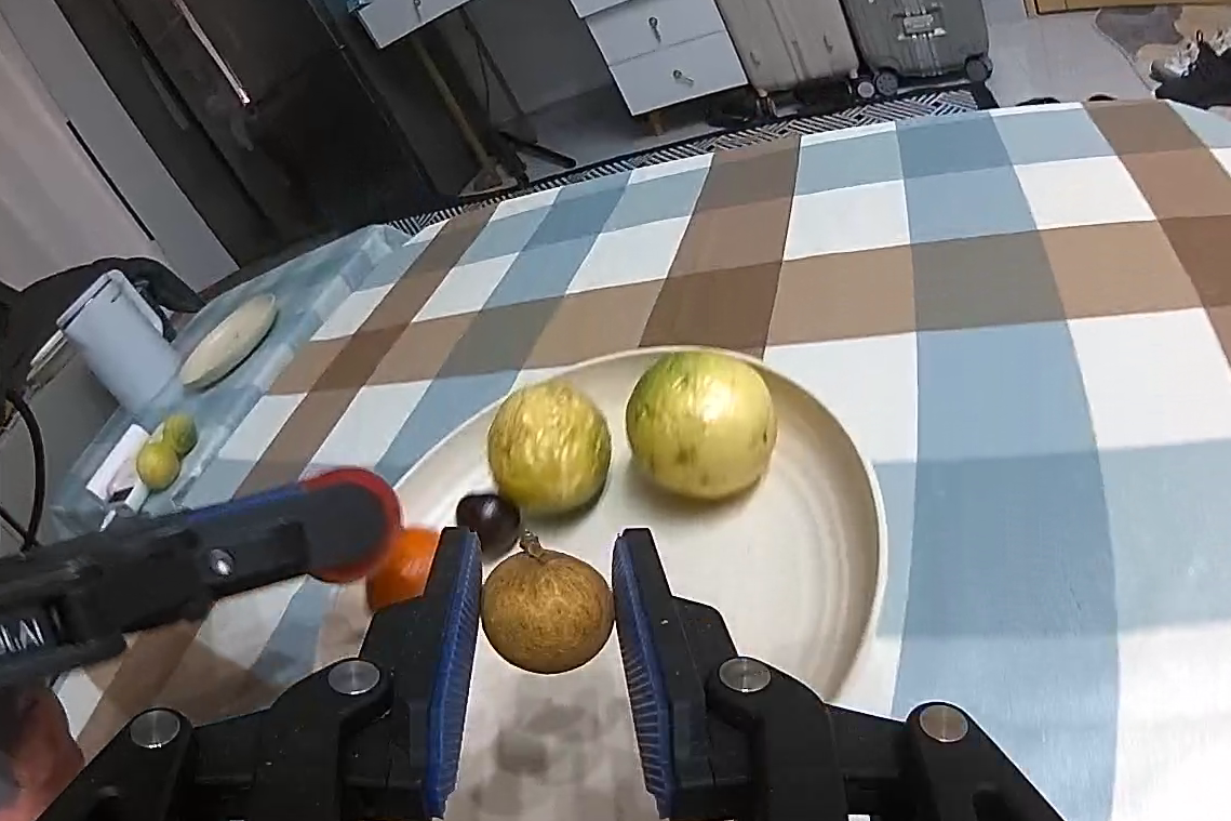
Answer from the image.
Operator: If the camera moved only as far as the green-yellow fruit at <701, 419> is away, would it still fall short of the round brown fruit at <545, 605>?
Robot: no
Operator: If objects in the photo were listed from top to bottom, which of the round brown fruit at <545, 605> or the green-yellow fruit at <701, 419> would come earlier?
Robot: the green-yellow fruit
